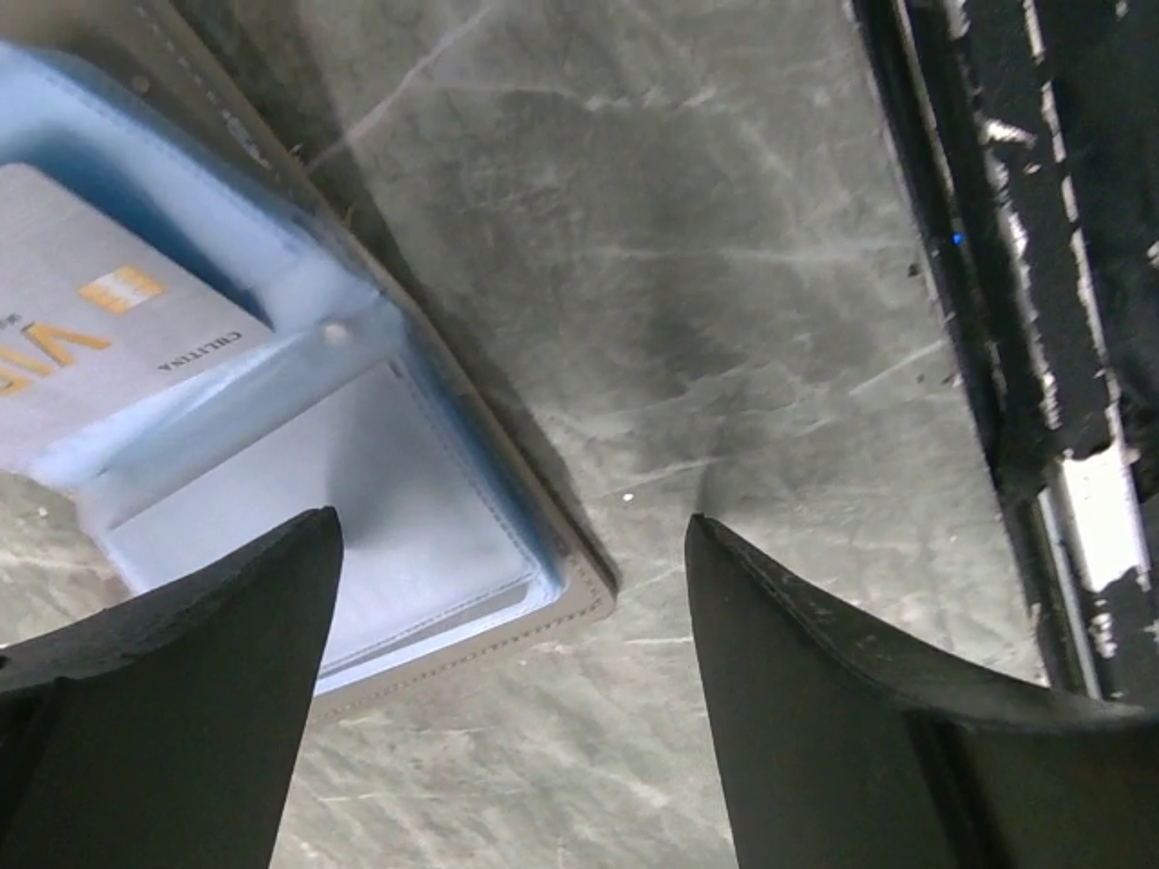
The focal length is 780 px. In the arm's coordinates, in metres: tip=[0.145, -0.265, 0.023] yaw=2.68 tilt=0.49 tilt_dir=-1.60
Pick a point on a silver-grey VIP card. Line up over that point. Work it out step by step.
Silver-grey VIP card: pixel (67, 324)
Spot straight below the gripper: (515, 521)
Error right in the picture ≈ -0.071 m
Error up in the picture ≈ 0.041 m
Picture right, in the arm's axes = (cos(yaw), sin(yaw)) = (cos(2.68), sin(2.68)) = (-0.895, 0.445)
Picture up, in the arm's axes = (-sin(yaw), cos(yaw)) = (-0.445, -0.895)
Move = error right × picture right + error up × picture up = -0.071 × (-0.895, 0.445) + 0.041 × (-0.445, -0.895) = (0.045, -0.068) m
Goal = tip + move = (0.145, -0.265) + (0.045, -0.068) = (0.190, -0.333) m
Length of the move = √(0.045² + (-0.068)²) = 0.082 m
Lined up to begin with (within 0.02 m)? 0.082 ≥ 0.02, so no
